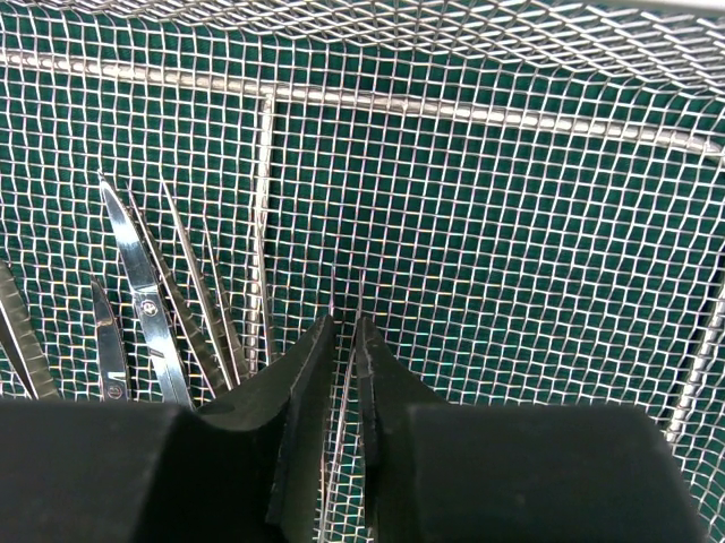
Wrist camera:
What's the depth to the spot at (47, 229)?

Roughly 6.0 in.

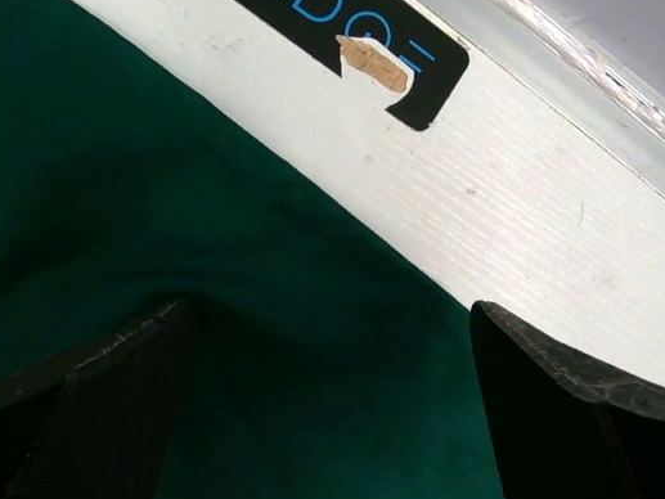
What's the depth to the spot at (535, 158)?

Roughly 6.9 in.

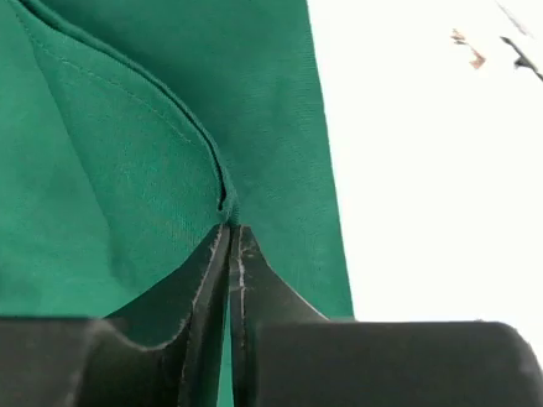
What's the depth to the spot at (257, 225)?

Roughly 8.8 in.

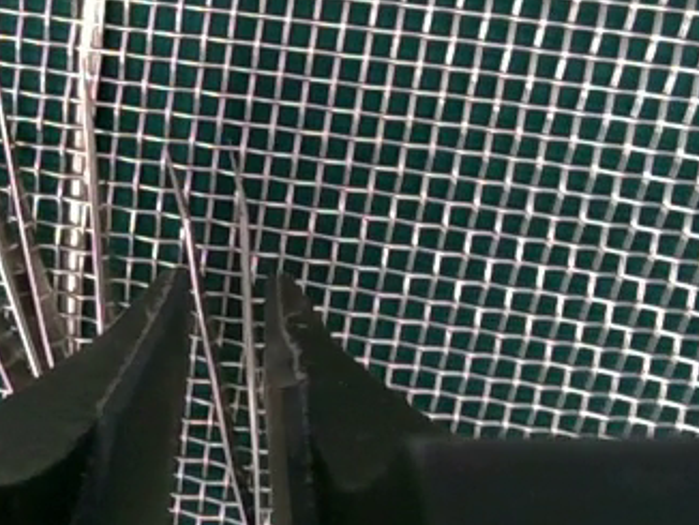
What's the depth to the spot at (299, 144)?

Roughly 6.3 in.

